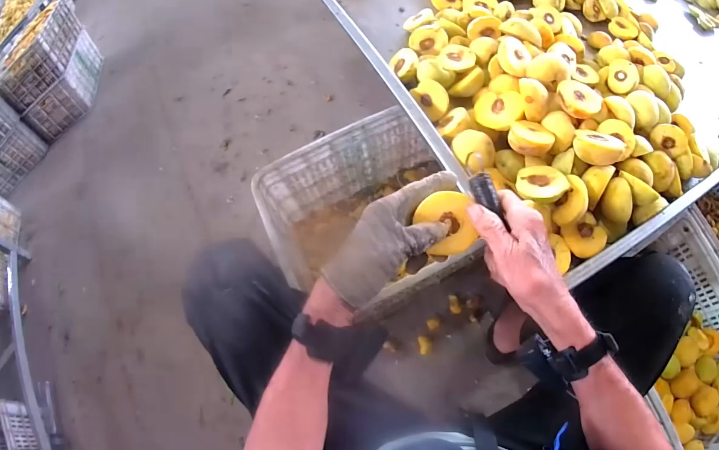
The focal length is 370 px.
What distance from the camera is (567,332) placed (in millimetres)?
291

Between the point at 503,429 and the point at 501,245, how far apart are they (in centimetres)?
29.6

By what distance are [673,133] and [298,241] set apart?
0.882m

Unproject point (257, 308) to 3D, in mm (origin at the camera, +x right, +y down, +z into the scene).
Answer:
(-117, 91, 403)

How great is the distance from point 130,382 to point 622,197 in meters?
1.248

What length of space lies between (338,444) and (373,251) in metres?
0.264

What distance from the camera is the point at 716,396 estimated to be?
1.515 ft

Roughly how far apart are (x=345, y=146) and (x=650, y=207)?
60.5cm

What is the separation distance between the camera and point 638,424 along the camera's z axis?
237mm

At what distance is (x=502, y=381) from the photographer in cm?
75.8

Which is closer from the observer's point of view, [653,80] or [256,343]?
[256,343]

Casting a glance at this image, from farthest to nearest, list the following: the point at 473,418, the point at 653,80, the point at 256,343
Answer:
1. the point at 653,80
2. the point at 473,418
3. the point at 256,343

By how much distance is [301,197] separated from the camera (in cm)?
88.3

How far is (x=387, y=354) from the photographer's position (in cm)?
84.1

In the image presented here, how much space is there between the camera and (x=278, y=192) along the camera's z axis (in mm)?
824

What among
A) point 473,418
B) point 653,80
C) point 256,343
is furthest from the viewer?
point 653,80

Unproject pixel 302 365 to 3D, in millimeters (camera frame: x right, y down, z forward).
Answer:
(-58, 132, 337)

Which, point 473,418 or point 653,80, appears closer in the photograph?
point 473,418

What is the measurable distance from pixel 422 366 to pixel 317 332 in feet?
1.749

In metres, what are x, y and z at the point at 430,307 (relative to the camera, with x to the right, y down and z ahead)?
(0.168, 0.196, 0.852)

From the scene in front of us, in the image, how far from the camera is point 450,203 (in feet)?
1.213

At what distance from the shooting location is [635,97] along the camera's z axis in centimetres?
45.8
